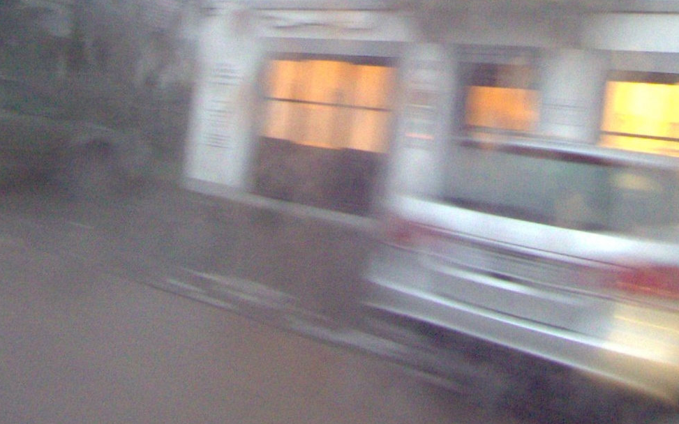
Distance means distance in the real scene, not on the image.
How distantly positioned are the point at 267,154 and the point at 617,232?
8.61 m

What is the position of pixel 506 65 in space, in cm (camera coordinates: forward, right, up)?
(882, 221, 186)

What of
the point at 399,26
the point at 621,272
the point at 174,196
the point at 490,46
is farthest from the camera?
the point at 174,196

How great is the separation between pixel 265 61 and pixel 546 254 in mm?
8629

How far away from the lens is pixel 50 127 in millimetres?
10228

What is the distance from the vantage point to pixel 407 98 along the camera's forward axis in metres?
9.59

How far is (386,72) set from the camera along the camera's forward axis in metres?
10.1

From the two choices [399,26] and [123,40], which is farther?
[123,40]

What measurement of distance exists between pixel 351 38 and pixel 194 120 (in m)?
3.47

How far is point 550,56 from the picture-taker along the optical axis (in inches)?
323

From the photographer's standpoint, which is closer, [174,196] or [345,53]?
[345,53]

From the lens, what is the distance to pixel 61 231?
7668 mm

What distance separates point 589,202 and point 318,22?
786cm

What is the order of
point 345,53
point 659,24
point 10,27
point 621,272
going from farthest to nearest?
point 10,27, point 345,53, point 659,24, point 621,272

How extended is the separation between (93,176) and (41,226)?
3.08 m

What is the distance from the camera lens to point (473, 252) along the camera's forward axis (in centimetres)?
371

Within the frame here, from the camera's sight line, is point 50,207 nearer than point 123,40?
Yes

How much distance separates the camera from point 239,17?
11.1 meters

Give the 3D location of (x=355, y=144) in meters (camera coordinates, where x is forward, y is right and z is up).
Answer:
(10.38, 0.26, 0.99)

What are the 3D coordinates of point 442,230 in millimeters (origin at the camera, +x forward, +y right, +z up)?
(3938, 596, -102)

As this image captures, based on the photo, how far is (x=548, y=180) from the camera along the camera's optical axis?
12.2 ft

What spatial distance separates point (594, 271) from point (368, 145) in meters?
7.18

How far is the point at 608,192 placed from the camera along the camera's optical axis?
3.32m
